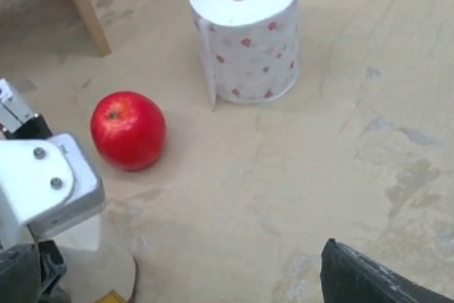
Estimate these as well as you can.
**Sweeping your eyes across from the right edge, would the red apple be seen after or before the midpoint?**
after

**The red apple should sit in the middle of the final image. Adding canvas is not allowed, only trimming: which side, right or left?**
right

